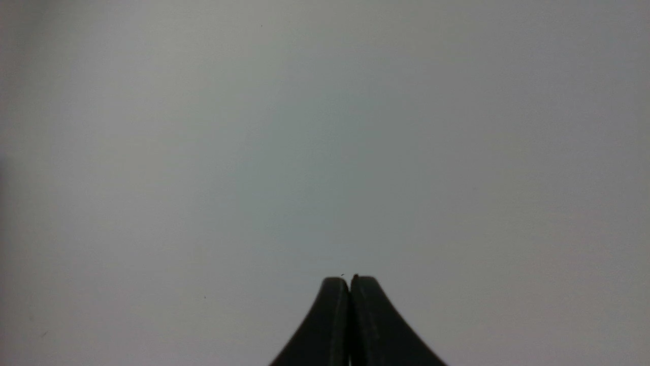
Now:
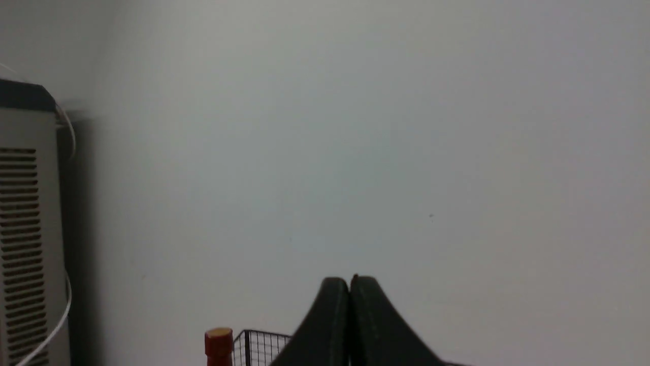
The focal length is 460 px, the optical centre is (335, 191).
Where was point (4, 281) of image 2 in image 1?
out of view
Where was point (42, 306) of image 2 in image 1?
out of view
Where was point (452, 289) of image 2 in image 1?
hidden
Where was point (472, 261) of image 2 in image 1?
hidden
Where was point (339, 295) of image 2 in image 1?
on the gripper
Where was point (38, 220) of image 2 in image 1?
out of view
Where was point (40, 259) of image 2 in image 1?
out of view
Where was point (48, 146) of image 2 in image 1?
out of view
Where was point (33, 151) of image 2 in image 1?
out of view
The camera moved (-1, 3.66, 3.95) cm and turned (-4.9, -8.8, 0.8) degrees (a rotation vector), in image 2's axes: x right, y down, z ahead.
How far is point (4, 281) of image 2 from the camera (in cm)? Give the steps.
In image 1: out of view, so can't triangulate
Estimated depth: about 72.9 cm
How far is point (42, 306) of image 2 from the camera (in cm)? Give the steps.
In image 1: out of view, so can't triangulate
Estimated depth: about 80.2 cm
